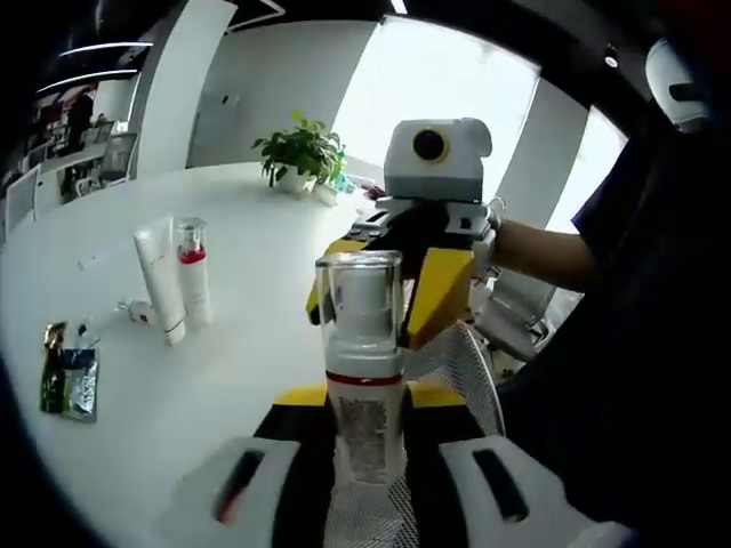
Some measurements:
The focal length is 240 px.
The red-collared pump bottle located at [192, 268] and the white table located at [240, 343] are 5.2 inches apart.
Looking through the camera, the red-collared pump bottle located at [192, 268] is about 9.9 inches away.
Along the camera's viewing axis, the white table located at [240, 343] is 12.4 inches out.
